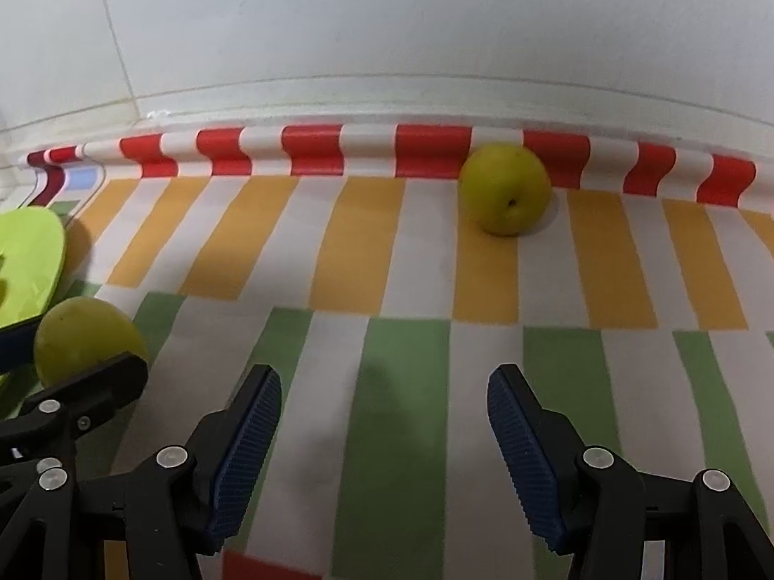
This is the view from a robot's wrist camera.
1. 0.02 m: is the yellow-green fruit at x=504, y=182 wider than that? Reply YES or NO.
YES
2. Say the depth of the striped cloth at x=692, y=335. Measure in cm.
Roughly 17.2 cm.
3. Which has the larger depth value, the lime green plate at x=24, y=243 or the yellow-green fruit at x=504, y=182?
It's the lime green plate.
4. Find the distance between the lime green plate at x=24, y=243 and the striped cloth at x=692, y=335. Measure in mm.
Straight line: 428 mm.
